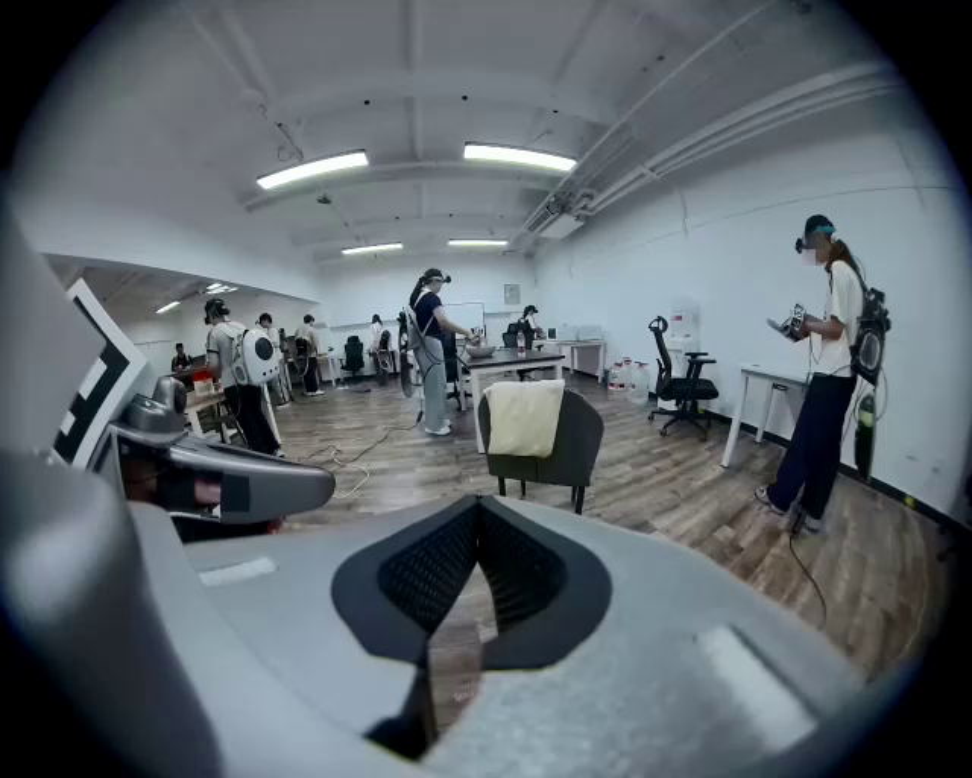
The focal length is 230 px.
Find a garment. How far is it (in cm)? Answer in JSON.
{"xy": [430, 357], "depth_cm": 202.1}
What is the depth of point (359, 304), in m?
4.826
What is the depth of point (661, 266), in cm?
221.8
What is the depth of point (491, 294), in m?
5.441
